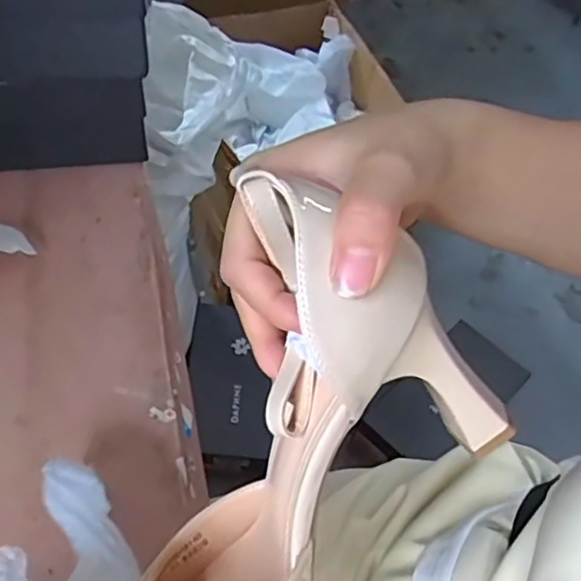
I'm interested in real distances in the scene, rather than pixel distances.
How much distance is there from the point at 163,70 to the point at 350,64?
0.44 meters

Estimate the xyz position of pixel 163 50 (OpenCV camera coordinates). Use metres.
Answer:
(-0.174, -0.325, 0.870)

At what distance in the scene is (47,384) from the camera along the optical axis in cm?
44.3

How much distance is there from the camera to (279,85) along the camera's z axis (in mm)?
1138

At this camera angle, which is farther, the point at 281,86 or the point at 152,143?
the point at 281,86

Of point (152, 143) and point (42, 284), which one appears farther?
point (152, 143)

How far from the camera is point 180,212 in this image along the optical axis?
92.3cm

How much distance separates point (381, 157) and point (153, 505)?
0.29m

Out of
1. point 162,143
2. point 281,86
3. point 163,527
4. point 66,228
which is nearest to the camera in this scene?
point 163,527

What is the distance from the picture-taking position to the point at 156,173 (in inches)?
30.65

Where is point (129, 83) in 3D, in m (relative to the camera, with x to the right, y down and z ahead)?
(-0.123, -0.157, 0.482)

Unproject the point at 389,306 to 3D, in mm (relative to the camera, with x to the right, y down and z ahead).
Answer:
(33, 6, 220)

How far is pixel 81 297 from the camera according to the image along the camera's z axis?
483 mm

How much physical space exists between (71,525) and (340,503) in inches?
9.00

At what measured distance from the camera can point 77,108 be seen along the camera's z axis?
1.635ft

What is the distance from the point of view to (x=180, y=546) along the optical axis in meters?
0.28

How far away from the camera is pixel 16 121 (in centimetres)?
50.2

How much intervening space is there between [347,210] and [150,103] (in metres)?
0.74

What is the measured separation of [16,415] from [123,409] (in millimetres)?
75

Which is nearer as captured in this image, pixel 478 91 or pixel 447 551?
pixel 447 551

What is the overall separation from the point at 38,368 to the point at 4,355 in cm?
2.9

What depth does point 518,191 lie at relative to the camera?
1.039 ft

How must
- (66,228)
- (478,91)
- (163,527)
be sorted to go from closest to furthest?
(163,527)
(66,228)
(478,91)
